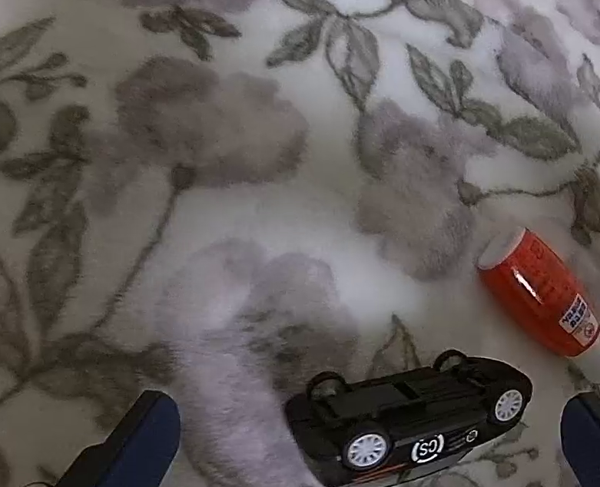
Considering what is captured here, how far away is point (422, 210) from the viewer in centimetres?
16.1

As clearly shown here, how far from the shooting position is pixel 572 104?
185 millimetres

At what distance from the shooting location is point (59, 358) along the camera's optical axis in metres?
0.123

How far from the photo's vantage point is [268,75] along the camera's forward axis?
6.27 inches

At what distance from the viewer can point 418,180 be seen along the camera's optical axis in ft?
0.537

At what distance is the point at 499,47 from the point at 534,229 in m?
0.082

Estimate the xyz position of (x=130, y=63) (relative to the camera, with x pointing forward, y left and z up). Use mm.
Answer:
(148, 60, 62)

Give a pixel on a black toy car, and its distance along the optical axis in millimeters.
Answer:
[409,429], 112 millimeters

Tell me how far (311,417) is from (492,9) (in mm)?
199

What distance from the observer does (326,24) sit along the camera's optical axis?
167 mm

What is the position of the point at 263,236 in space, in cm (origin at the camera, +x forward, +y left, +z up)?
(14.6, 1.1, 0.2)

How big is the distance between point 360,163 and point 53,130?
10.5 centimetres

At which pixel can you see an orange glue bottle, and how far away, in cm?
(547, 301), 14.5 cm

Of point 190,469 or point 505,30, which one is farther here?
point 505,30

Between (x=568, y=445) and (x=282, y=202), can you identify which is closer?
(x=568, y=445)

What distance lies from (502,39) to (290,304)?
0.479 ft

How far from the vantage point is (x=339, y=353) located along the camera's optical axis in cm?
14.3

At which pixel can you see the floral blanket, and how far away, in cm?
(77,134), 13.9 cm

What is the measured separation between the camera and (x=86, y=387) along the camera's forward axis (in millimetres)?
123

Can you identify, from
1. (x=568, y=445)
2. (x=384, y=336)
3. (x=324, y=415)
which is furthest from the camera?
(x=384, y=336)
